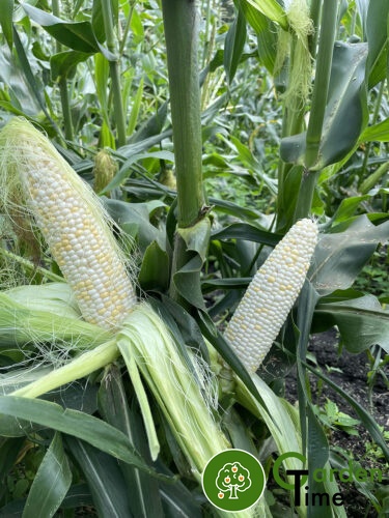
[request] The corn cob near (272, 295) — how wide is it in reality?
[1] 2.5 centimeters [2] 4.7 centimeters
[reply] [2]
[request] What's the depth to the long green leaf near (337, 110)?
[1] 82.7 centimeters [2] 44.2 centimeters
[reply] [1]
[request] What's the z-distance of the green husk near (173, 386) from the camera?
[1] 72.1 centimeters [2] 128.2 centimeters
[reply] [1]
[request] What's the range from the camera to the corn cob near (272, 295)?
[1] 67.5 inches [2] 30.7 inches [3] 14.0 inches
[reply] [2]
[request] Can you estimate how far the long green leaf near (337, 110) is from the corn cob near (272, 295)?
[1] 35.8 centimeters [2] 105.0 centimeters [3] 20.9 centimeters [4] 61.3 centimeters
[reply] [3]
